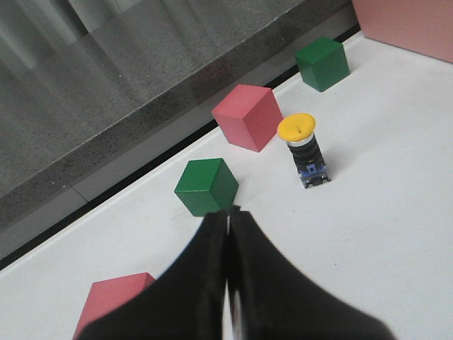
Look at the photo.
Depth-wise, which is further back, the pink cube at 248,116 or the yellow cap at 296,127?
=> pink cube
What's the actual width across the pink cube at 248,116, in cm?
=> 8.9
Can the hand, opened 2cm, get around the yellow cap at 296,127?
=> No
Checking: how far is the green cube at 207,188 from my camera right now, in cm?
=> 37.3
